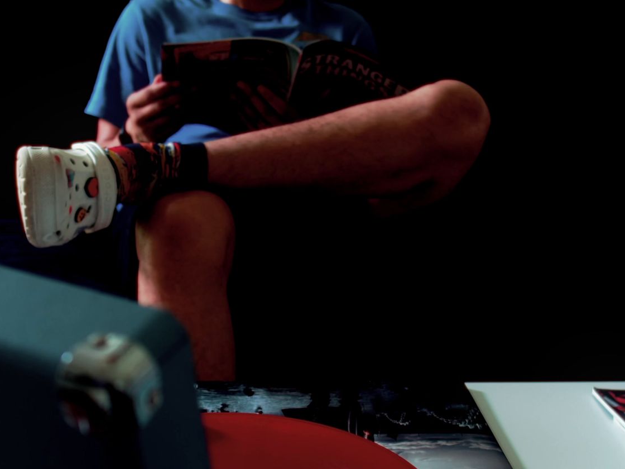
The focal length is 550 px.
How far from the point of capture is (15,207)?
1219 millimetres

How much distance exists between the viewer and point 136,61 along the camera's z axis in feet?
3.79

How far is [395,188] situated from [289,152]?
0.21 meters

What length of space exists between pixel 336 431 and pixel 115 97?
962 millimetres

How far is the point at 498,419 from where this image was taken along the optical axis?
0.62 metres

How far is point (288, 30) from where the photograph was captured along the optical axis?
3.95 ft

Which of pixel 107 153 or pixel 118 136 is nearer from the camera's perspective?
pixel 107 153

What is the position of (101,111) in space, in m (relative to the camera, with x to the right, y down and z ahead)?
(-0.44, -0.25, 1.15)

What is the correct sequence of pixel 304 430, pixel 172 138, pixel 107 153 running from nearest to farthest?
pixel 304 430 → pixel 107 153 → pixel 172 138

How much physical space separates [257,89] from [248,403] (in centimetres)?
60

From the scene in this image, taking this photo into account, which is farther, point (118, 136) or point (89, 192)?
point (118, 136)

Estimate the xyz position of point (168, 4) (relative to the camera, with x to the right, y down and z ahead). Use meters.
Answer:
(-0.30, -0.48, 1.16)

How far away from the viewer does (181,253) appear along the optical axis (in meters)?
0.72

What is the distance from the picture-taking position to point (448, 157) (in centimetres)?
91

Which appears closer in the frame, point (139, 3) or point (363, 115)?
point (363, 115)

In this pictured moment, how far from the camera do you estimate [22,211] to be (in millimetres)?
628

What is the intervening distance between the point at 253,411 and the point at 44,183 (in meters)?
0.35

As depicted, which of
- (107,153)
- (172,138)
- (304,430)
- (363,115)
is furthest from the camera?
(172,138)

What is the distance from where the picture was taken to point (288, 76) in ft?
3.17

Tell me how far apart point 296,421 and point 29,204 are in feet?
1.34

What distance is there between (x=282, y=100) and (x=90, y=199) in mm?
432

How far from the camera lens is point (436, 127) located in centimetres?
86

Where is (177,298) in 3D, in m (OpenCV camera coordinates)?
(-0.18, 0.08, 0.73)
